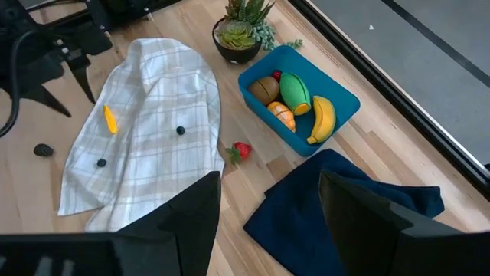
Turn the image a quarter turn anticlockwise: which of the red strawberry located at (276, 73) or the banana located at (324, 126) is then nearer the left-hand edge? the red strawberry
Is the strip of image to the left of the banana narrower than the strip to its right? no
